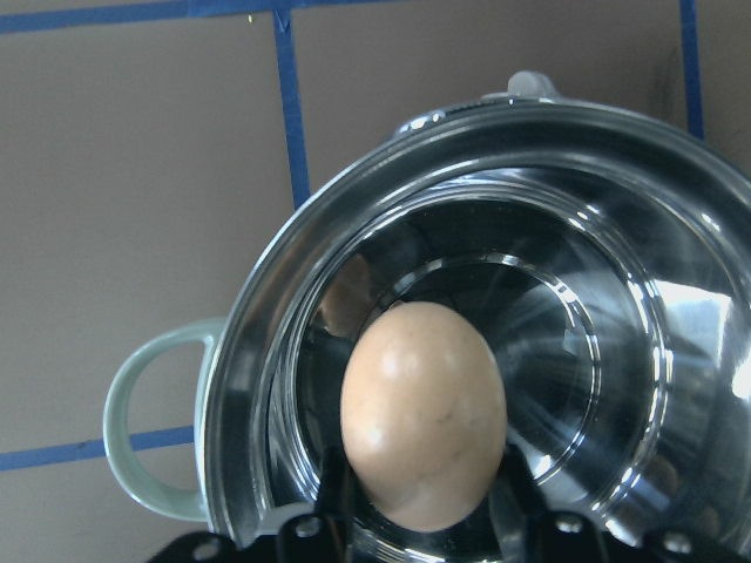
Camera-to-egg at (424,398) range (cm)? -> It's roughly 14.0 cm from the lens.
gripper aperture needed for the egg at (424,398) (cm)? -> Around 4.6 cm across.
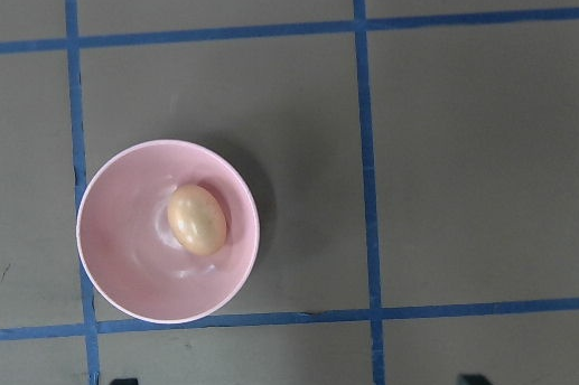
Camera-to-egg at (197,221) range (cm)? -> It's roughly 39.5 cm from the lens.
